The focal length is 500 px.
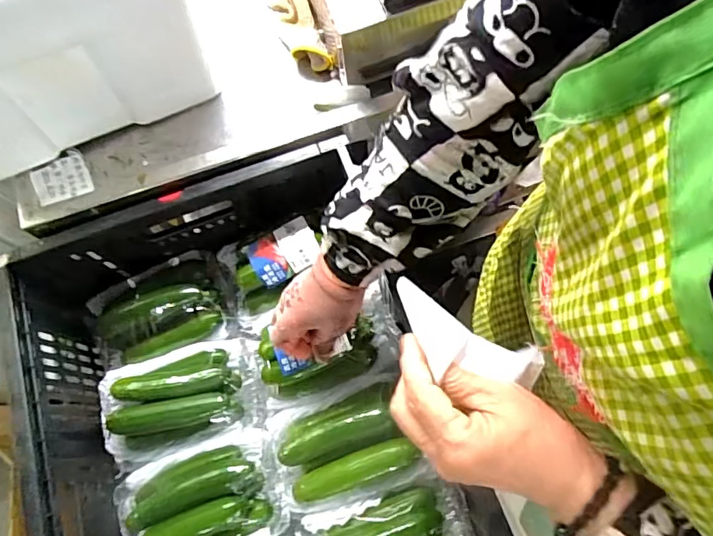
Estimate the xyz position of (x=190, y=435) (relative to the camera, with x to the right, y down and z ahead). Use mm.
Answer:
(-184, 185, 555)

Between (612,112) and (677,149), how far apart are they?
0.110 feet

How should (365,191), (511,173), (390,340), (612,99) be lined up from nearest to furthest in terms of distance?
1. (612,99)
2. (511,173)
3. (365,191)
4. (390,340)

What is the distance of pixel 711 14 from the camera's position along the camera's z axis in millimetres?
163

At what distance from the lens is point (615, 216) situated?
0.690ft

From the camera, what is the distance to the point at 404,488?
0.526 m

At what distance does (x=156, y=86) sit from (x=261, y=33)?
0.490 ft

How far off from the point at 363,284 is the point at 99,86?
0.317 metres

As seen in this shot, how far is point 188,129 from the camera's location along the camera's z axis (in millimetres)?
553

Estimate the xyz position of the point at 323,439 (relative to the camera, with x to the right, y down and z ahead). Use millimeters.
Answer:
(-34, 177, 518)

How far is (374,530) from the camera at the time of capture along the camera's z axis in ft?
1.615

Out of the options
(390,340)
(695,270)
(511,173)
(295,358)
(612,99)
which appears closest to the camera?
(695,270)

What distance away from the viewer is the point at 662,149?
18.2cm

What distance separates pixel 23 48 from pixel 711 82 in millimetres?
473

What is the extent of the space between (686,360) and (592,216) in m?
0.074

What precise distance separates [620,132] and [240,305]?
1.658ft

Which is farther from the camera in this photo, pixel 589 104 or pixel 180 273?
pixel 180 273

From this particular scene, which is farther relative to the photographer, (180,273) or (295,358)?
(180,273)

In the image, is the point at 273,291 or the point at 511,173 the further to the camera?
the point at 273,291

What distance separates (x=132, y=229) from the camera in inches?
21.59

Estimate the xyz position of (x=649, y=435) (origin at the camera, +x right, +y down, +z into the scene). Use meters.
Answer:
(0.130, 0.074, 0.221)

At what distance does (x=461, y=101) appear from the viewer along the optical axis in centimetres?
33.2

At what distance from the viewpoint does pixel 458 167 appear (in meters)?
0.382
